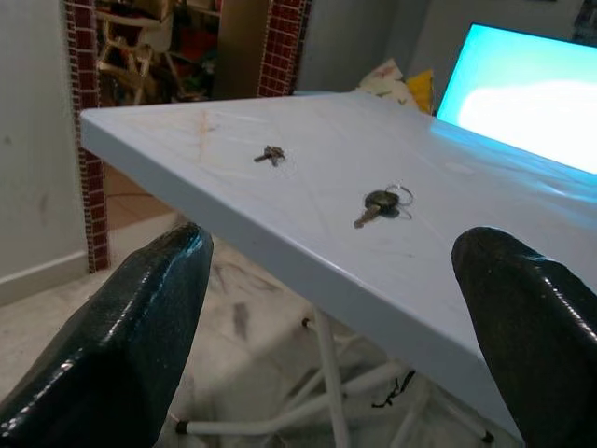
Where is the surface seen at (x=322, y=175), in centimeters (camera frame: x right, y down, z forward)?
(2.7, -5.0, 42.7)

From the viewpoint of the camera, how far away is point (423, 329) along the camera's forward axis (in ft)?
0.830

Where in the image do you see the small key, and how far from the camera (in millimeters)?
(271, 155), 448 millimeters

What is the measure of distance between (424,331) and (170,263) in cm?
21.9

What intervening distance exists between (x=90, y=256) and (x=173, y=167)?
982 millimetres

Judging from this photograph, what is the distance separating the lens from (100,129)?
1.439 feet

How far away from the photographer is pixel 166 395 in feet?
0.238

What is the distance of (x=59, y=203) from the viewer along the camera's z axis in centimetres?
105.0

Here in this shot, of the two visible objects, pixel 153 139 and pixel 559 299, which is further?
pixel 153 139

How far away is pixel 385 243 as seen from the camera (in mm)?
326

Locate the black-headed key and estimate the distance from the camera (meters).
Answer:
[380,204], 0.379 meters

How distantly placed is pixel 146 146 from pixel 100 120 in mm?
90

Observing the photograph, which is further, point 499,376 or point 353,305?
point 353,305

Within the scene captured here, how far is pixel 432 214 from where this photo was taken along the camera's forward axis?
0.393 m

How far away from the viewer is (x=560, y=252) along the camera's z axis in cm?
37.8

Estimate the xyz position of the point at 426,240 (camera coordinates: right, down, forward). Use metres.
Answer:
(0.117, 0.018, 0.344)

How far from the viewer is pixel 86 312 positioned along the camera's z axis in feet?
0.206

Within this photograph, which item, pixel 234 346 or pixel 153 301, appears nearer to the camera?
pixel 153 301

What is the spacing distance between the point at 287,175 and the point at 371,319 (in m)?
0.192
